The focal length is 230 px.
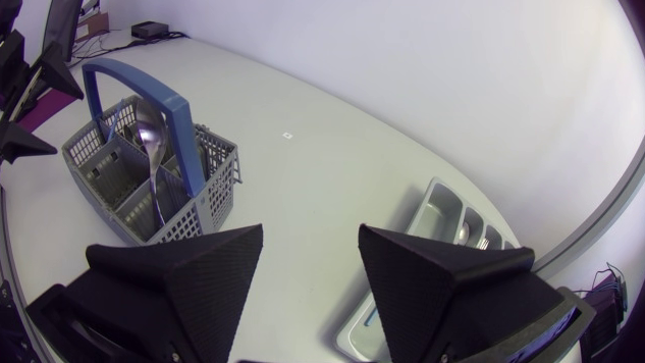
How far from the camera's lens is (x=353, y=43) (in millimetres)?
552

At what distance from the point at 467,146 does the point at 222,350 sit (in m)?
0.697

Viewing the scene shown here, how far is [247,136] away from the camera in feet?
1.430

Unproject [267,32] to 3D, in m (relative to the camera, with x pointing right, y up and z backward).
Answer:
(-0.176, 0.484, -0.625)

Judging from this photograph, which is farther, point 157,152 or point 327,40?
point 327,40

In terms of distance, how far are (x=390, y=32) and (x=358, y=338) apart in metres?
0.647

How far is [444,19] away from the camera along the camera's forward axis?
40.7 cm

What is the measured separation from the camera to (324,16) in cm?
53.2

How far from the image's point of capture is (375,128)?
0.591 meters

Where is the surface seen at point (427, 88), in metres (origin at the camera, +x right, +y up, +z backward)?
(0.282, 0.244, -0.536)

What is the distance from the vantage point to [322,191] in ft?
1.307

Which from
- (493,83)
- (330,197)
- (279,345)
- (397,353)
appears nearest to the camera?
(397,353)

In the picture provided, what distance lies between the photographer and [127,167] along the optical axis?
0.231 metres

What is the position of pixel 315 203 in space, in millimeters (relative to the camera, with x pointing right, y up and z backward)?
(-11, -36, -376)

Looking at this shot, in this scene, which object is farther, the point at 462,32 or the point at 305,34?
the point at 305,34

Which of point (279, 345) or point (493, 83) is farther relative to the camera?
point (493, 83)

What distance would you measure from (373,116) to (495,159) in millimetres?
400

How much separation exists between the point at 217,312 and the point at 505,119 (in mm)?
699

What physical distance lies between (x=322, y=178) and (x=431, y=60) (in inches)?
16.50

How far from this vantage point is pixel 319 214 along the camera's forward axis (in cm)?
36.4

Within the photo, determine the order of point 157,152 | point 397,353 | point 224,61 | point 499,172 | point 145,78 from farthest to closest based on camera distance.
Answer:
point 224,61 → point 499,172 → point 157,152 → point 145,78 → point 397,353

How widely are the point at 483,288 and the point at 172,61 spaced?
0.863m

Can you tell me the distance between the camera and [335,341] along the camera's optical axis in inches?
8.52
